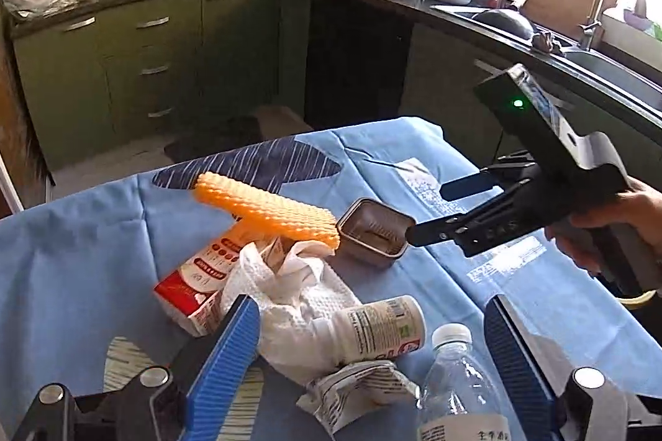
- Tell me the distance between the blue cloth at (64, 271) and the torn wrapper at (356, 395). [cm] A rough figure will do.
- It's about 32 cm.
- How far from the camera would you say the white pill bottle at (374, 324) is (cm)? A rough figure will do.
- Depth: 27 cm.
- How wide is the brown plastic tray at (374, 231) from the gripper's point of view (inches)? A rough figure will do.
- Around 3 in across.
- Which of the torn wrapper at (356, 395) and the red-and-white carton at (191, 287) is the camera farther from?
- Farther: the red-and-white carton
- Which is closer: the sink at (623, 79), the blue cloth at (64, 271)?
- The nearer one is the blue cloth.
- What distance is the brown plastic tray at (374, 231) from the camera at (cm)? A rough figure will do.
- That's 41 cm.
